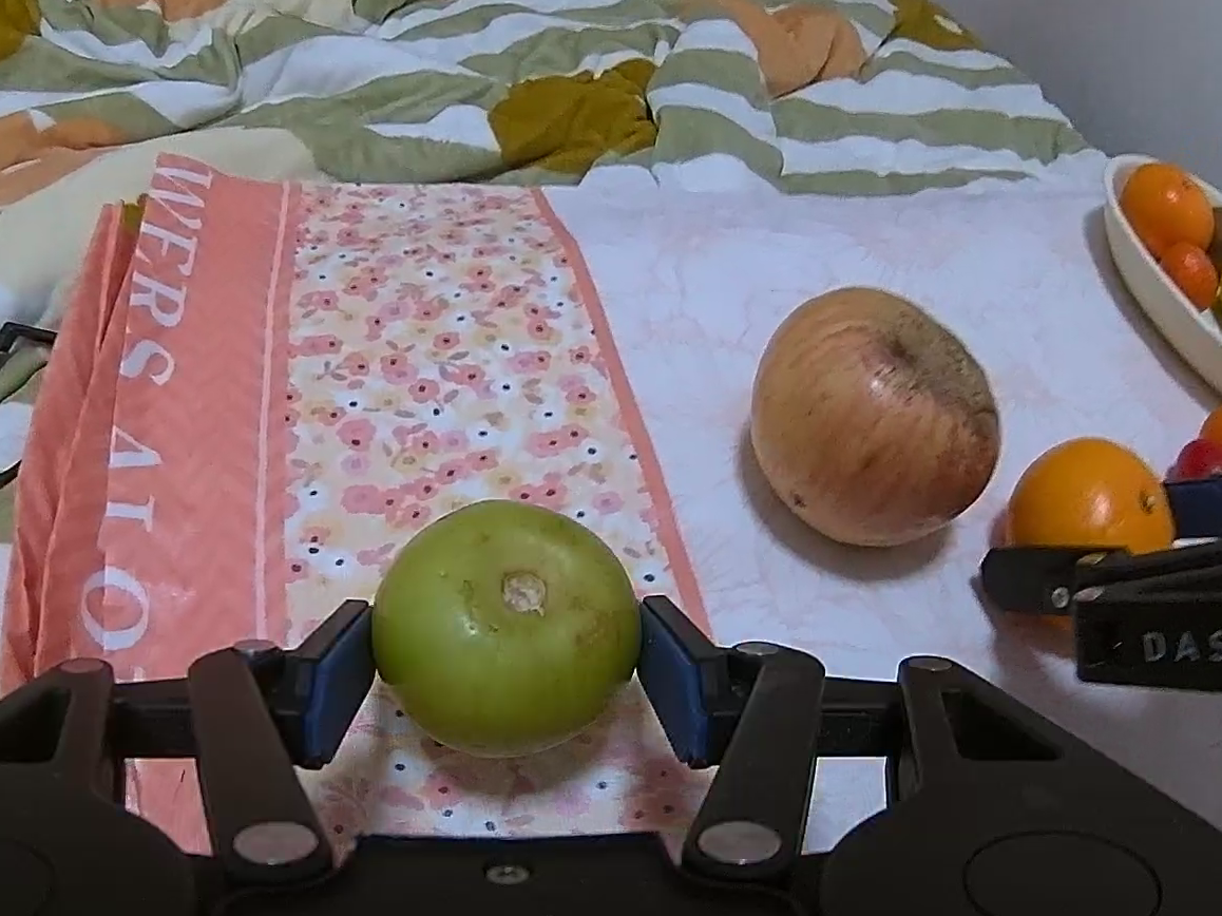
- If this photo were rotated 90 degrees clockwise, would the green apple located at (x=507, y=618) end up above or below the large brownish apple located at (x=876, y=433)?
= above
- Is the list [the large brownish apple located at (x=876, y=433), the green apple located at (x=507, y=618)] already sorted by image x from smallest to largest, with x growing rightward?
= no
